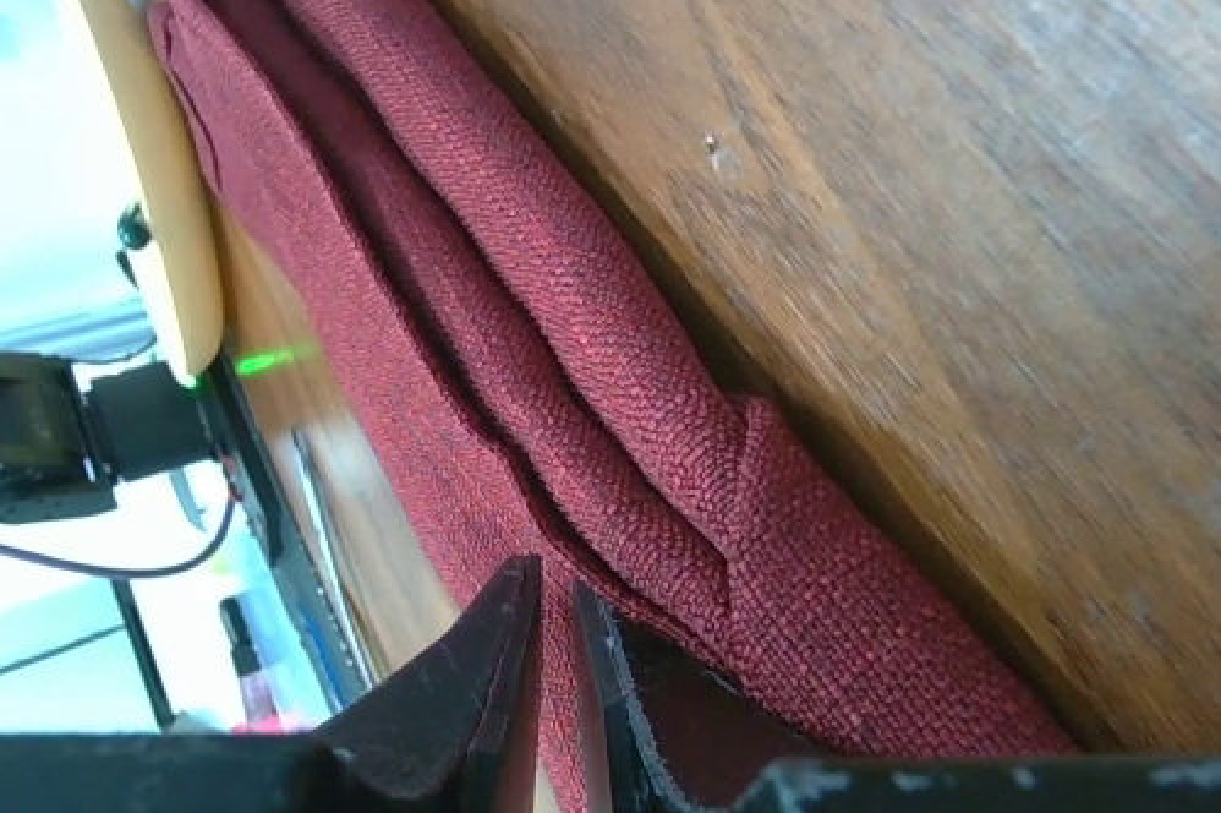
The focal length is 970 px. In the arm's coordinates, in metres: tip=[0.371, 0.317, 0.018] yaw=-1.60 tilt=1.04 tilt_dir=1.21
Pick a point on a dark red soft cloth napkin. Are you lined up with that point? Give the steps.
Dark red soft cloth napkin: at (539, 407)
Going straight down, the gripper lands at: (617, 550)
Error right in the image ≈ 0.003 m
Error up in the image ≈ 0.033 m
Image right, in the arm's axes = (cos(yaw), sin(yaw)) = (cos(-1.60), sin(-1.60)) = (-0.029, -1.000)
Image up, in the arm's axes = (-sin(yaw), cos(yaw)) = (1.000, -0.029)
Move = error right × image right + error up × image up = 0.003 × (-0.029, -1.000) + 0.033 × (1.000, -0.029) = (0.033, -0.004) m
Goal = tip + move = (0.371, 0.317) + (0.033, -0.004) = (0.404, 0.313) m
Length of the move = √(0.033² + (-0.004)²) = 0.033 m
Lined up (within 0.02 m)? 0.033 ≥ 0.02, so no
